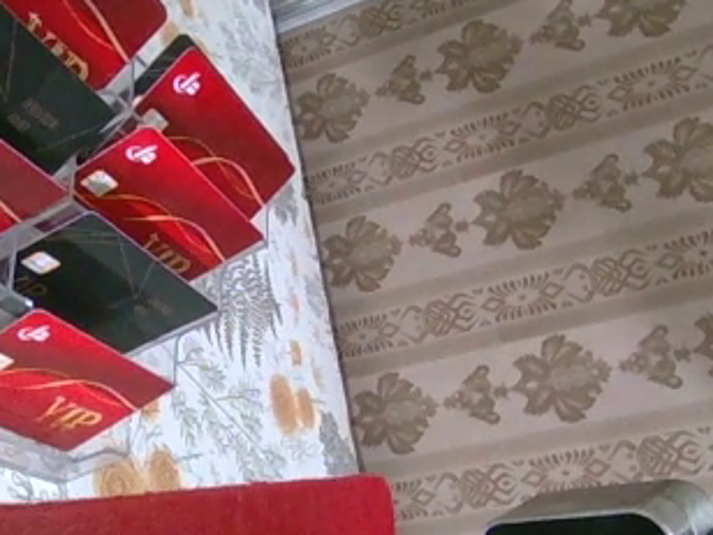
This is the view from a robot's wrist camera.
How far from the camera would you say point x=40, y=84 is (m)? approx. 0.242 m
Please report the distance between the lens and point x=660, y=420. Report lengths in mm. approx. 696 mm
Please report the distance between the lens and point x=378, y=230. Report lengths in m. approx. 0.799 m
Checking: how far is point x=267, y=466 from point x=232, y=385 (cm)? approx. 5.6 cm
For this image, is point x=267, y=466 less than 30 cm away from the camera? no
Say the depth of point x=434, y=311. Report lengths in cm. approx. 76.8 cm
